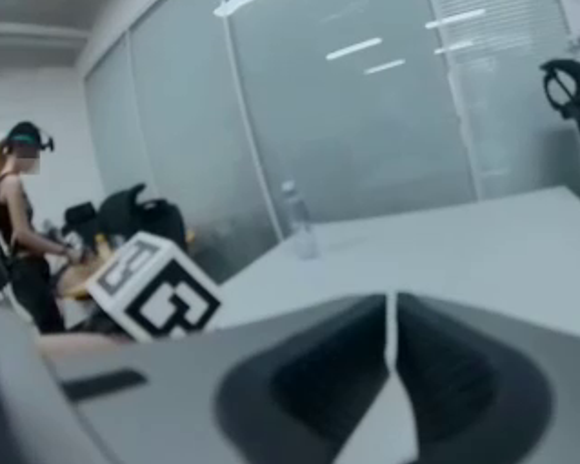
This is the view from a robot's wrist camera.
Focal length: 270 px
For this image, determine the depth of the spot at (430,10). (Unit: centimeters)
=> approx. 75.9cm
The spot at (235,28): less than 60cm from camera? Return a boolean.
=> false
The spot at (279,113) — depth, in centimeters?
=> approx. 135.2cm
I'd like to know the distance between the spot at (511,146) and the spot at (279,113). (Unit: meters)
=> approx. 1.131m
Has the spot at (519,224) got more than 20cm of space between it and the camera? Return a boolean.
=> true
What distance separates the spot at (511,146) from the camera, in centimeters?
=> approx. 80.2cm
